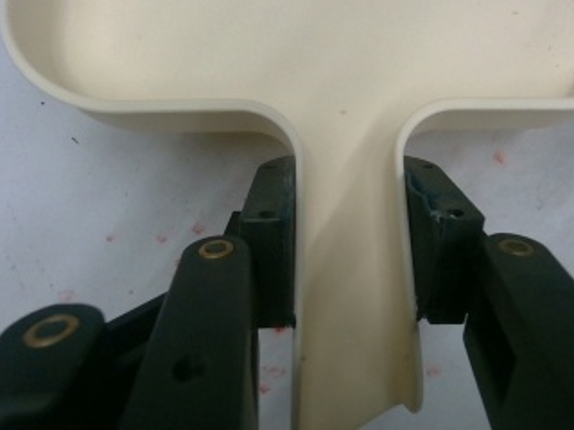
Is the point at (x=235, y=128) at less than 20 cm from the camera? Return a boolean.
True
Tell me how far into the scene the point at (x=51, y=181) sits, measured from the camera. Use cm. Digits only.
14
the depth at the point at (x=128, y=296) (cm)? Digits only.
13
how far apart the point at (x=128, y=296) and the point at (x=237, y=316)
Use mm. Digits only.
91
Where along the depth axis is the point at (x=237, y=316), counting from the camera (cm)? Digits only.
6
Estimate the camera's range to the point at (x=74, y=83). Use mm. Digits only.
111
